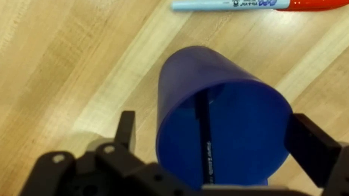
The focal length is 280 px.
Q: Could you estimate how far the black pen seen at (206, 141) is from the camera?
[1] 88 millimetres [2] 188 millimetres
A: 2
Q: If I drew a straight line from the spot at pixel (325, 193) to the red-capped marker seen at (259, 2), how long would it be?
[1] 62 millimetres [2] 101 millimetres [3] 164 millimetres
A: 3
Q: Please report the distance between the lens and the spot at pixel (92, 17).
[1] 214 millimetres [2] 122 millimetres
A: 1
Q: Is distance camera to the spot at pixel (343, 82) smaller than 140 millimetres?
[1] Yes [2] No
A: 2
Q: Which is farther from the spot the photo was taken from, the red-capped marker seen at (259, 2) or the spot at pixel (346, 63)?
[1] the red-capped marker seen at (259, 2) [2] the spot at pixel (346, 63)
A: 2
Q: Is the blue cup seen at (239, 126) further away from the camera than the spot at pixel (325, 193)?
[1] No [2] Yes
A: 2
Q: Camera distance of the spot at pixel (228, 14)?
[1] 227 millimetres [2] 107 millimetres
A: 1
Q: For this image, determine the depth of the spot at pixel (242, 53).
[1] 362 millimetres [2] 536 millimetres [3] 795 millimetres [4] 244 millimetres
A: 4
